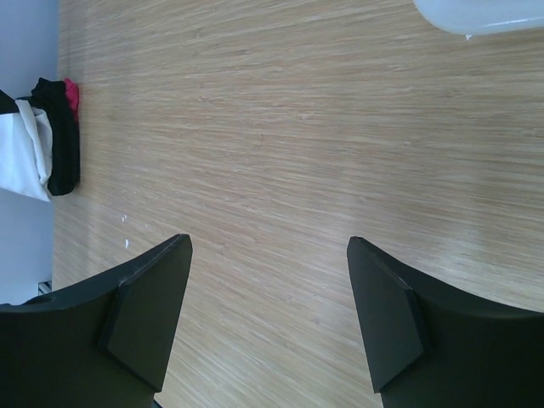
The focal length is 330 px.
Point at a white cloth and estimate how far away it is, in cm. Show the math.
Position in the image: (25, 131)
Edge pixels: (26, 101), (26, 195)
Size in the image = 195 - 101 = 94 px
True size ≈ 17.3 cm
Distance from the camera = focal length · true size / size in the image = 330 · 17.3 / 94 = 60.7 cm
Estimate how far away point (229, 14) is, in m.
0.377
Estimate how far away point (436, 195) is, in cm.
24.7
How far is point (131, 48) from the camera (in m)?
0.515
